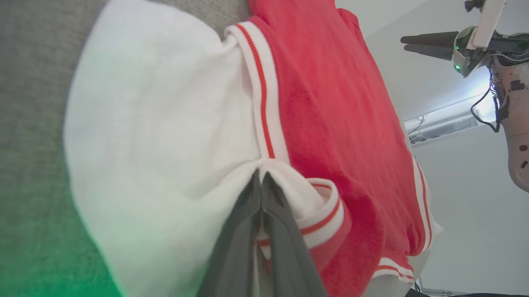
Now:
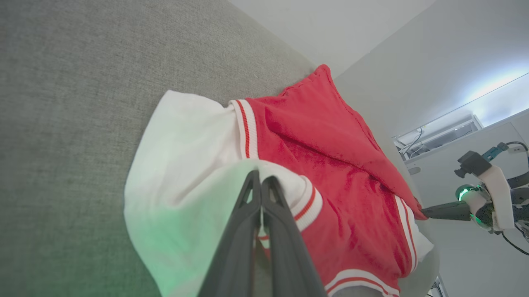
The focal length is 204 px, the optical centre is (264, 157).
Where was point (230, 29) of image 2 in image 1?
out of view
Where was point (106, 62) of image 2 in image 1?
out of view
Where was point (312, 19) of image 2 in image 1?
out of view
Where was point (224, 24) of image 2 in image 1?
out of view
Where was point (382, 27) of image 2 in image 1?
out of view
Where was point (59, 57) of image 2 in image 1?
out of view
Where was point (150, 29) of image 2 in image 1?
out of view
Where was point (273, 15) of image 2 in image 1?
out of view
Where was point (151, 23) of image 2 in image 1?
out of view
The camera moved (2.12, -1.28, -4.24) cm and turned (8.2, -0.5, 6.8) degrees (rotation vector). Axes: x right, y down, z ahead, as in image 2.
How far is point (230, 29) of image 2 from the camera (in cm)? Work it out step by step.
Match in image 1: out of view, so can't triangulate
Estimated depth ~ 23.3 cm
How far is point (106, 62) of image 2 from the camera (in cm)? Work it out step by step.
Match in image 1: out of view, so can't triangulate
Estimated depth ~ 12.0 cm
